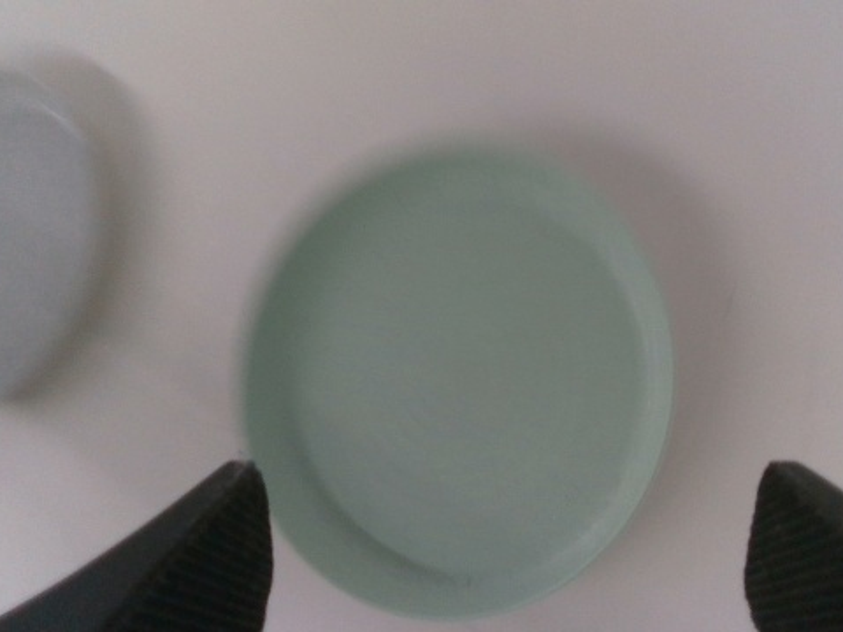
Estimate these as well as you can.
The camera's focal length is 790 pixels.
Question: sideways offset the mint green bowl at [464, 380] vs gripper
Answer: 0.8 cm left

Question: In the direction the gripper is pointing, how far off is the mint green bowl at [464, 380]?
Answer: 22.0 cm

